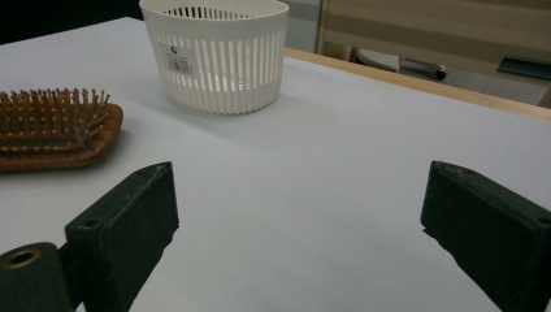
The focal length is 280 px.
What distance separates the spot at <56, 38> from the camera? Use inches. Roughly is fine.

From where the picture was taken, the spot at <56, 38> is about 19 in away.

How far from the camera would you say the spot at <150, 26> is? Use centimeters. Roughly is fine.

From where the picture was taken, the spot at <150, 26> is about 28 cm away.

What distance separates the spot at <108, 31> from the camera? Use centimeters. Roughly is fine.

The spot at <108, 31> is at a depth of 53 cm.

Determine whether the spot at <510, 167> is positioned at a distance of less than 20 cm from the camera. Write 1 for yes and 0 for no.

0

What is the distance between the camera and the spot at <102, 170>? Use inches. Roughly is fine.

Relative to the camera, the spot at <102, 170> sits at a depth of 9 in.

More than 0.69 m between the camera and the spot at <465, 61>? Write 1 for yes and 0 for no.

1

